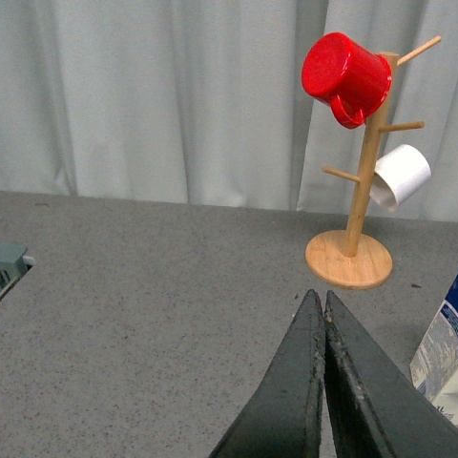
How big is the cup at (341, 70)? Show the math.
Real size: about 9.2 cm
Endpoints: (314, 45), (379, 106)
Size in the image = sqrt((379 - 314)^2 + (106 - 45)^2) = 89 px
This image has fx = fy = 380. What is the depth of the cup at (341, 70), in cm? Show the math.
Distance = focal length * real size / size in the image = 380 * 9.2 / 89 = 39.3 cm
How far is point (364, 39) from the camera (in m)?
0.534
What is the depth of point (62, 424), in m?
0.350
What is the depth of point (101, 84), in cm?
58.2
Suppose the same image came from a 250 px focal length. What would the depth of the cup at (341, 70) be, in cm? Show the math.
Distance = focal length * real size / size in the image = 250 * 9.2 / 89 = 25.8 cm
